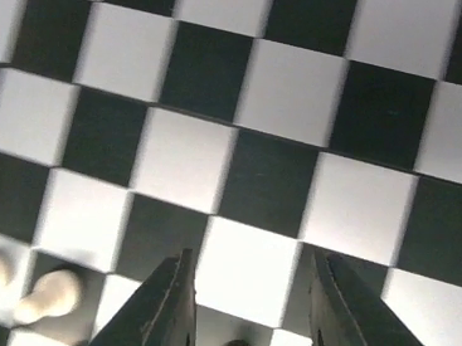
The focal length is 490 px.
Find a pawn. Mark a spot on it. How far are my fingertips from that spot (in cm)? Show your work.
Where the fingertips would meet: pixel (252, 281), depth ~ 9.6 cm
Pawn: pixel (57, 291), depth ~ 17.3 cm
Forward = object depth - fingertip depth = 17.3 - 9.6 = 7.7 cm
Right of the fingertips ~ -6.7 cm
Down from the fingertips ~ 3.1 cm
Straight-line distance = sqrt(forward**2 + right**2 + down**2) = sqrt(7.7**2 + (-6.7)**2 + 3.1**2) = 10.7 cm
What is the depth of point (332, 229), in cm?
16.6
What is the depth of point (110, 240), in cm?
17.9
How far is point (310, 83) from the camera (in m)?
0.170
